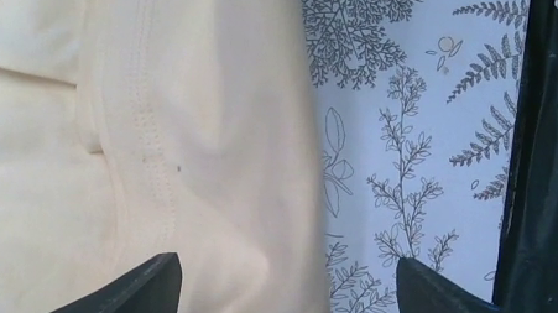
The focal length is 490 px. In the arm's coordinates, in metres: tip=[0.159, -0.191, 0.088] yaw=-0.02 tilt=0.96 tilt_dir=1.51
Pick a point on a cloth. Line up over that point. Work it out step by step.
Cloth: at (109, 108)
Spot straight below the gripper: (281, 264)
Offset right in the image ≈ -0.072 m
Offset up in the image ≈ 0.065 m
Image right, in the arm's axes = (cos(yaw), sin(yaw)) = (cos(-0.02), sin(-0.02)) = (1.000, -0.020)
Image up, in the arm's axes = (-sin(yaw), cos(yaw)) = (0.020, 1.000)
Move = offset right · image right + offset up · image up = -0.072 · (1.000, -0.020) + 0.065 · (0.020, 1.000) = (-0.071, 0.066) m
New position = tip + move = (0.159, -0.191) + (-0.071, 0.066) = (0.088, -0.125) m
Length of the move = √((-0.071)² + 0.066²) = 0.097 m
Lined up to begin with (within 0.02 m)? 0.097 ≥ 0.02, so no
